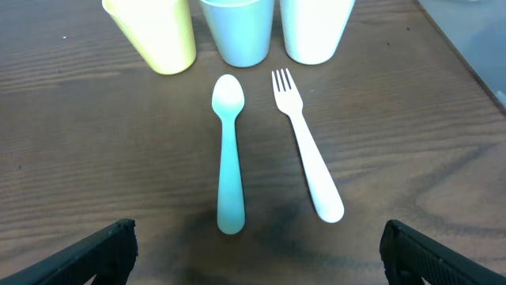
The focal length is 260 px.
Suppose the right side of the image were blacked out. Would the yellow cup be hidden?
no
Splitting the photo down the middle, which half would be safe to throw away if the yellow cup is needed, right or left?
right
